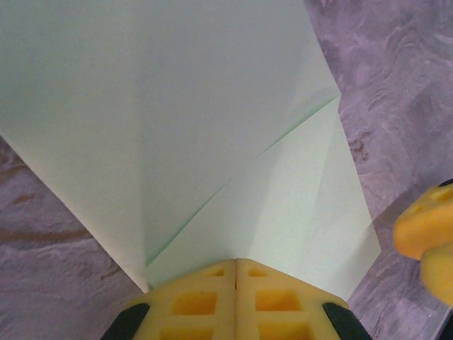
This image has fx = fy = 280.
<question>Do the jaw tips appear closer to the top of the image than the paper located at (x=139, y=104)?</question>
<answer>No</answer>
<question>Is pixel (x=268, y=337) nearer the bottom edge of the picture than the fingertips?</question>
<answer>Yes</answer>
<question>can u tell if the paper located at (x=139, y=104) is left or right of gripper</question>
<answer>Left</answer>
